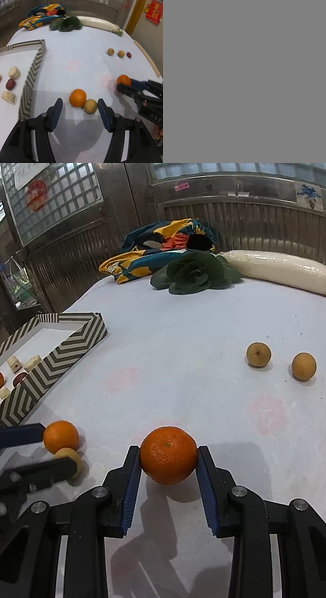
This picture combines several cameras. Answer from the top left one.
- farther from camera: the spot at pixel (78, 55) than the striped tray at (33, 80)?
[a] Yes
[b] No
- a
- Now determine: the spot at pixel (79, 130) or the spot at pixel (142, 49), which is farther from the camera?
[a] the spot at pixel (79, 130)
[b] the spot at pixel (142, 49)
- b
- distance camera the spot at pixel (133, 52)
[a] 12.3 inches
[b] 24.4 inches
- a
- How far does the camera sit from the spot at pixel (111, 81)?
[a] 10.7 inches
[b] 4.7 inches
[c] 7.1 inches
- c
